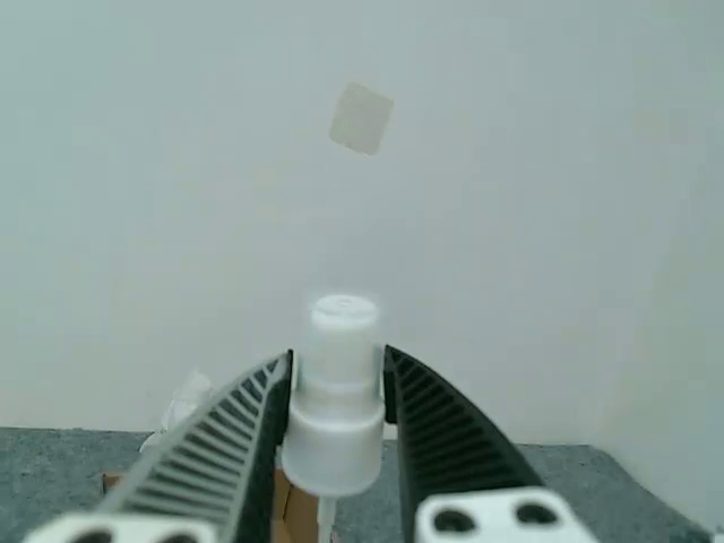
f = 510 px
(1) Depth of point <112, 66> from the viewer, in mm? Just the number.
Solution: 449
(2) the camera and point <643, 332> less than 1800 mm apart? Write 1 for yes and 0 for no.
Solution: 1
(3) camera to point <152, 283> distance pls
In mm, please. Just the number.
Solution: 508
